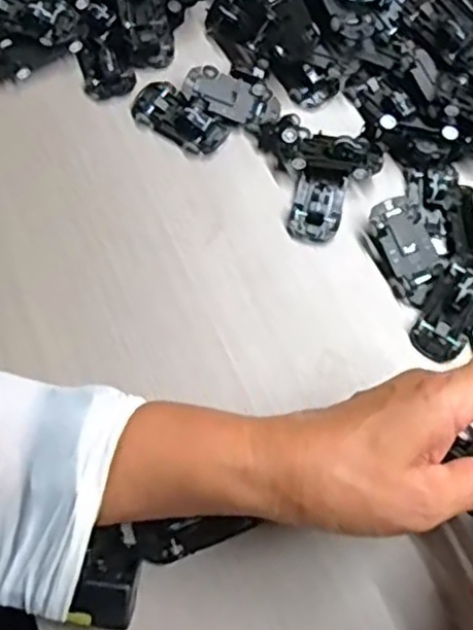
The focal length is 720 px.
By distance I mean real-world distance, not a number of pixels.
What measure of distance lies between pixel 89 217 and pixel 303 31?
181 mm

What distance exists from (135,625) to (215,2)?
37.9 centimetres

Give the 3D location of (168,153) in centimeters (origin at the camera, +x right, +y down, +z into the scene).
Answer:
(-4.4, -10.6, 45.1)

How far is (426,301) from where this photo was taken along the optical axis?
42.3 cm

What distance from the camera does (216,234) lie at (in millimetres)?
437

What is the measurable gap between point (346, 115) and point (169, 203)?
13.5 cm

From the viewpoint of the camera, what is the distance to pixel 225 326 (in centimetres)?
42.2

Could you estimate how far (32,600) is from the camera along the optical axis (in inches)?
13.62

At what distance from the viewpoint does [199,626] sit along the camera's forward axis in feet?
1.256

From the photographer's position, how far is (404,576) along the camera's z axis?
38.7 cm

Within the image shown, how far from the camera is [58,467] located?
325mm

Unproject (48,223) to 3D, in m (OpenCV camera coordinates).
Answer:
(-0.116, -0.059, 0.439)

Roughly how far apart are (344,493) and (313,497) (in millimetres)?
13

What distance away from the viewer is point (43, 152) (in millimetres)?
455

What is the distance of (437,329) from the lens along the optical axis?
1.368 feet

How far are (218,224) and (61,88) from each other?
5.74 inches

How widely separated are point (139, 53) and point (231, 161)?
0.099m

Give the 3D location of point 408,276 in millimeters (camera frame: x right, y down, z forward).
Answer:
(102, -26, 425)
